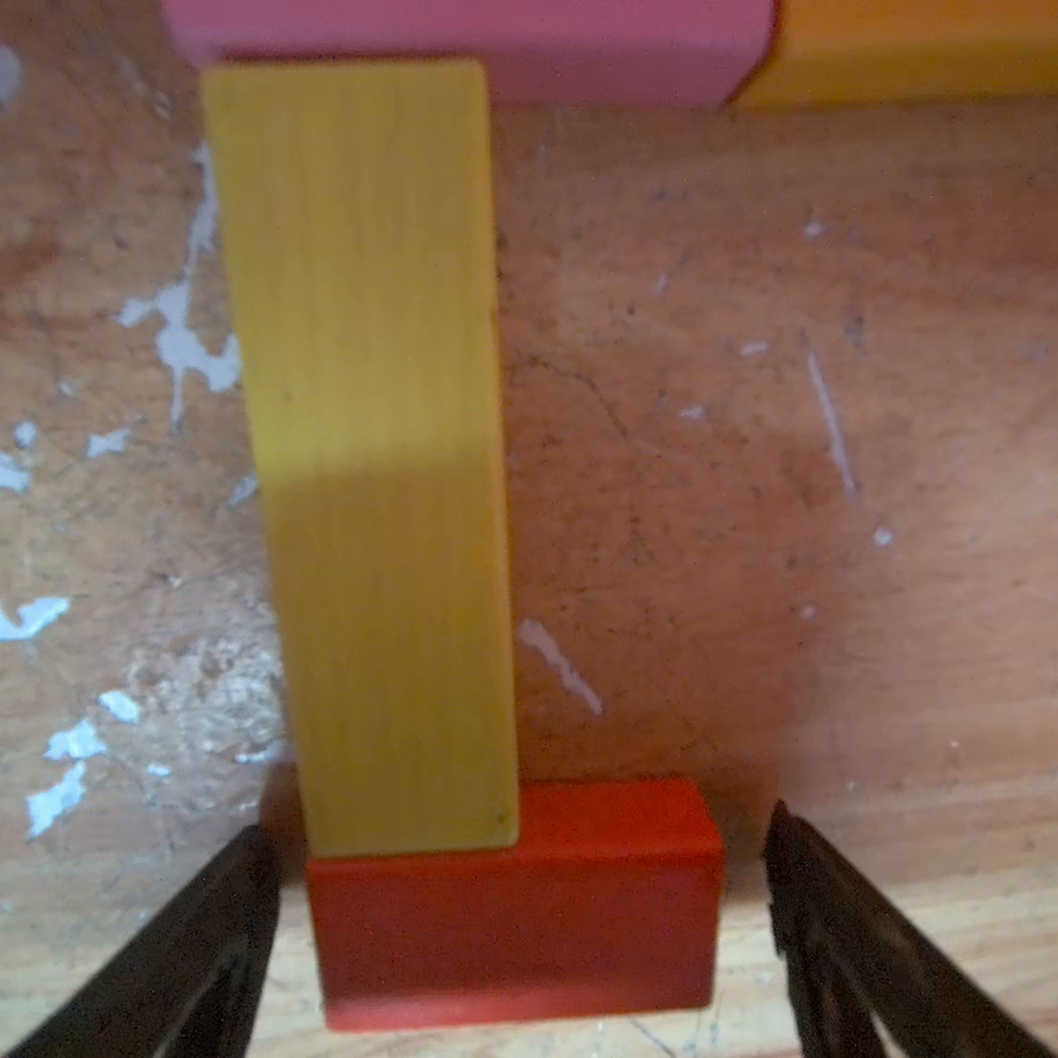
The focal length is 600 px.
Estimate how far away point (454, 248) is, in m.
0.07
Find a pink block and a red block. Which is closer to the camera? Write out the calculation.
Pink block: pixel (474, 36), depth ≈ 6.0 cm
Red block: pixel (510, 908), depth ≈ 8.5 cm
Compare the depths: 6.0 < 8.5
Closer: pink block
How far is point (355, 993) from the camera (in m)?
0.09
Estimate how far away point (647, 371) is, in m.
0.09
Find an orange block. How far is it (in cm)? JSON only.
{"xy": [958, 45], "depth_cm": 6.3}
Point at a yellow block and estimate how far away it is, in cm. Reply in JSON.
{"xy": [372, 458], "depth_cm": 7.2}
